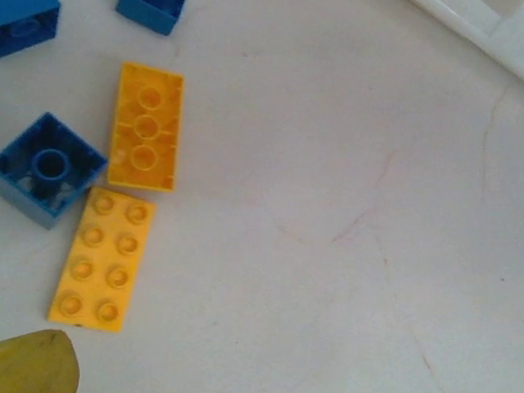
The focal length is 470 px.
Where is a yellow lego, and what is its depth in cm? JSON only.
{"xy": [92, 295], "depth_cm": 21.2}
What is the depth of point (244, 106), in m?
0.29
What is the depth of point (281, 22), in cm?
31.9
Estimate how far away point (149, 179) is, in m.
0.23
